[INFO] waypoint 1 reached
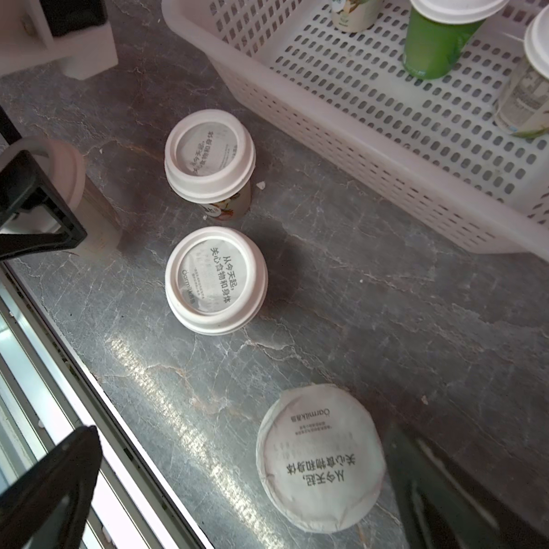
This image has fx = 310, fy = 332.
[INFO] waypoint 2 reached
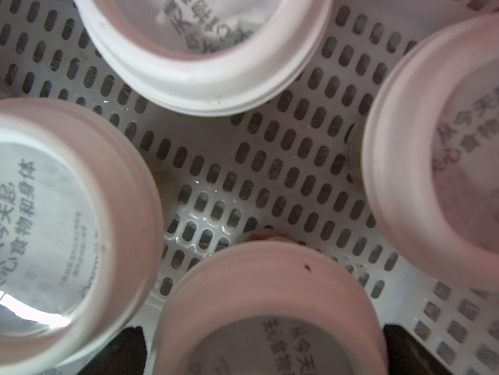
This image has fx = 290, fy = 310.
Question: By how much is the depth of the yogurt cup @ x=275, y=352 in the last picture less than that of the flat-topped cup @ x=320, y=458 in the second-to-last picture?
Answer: 9.9 centimeters.

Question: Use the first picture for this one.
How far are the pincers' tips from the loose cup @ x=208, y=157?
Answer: Approximately 20.3 centimeters.

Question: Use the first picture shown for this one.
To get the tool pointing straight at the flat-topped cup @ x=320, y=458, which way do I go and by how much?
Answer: Right by 4.7 centimeters, then down by 8.5 centimeters.

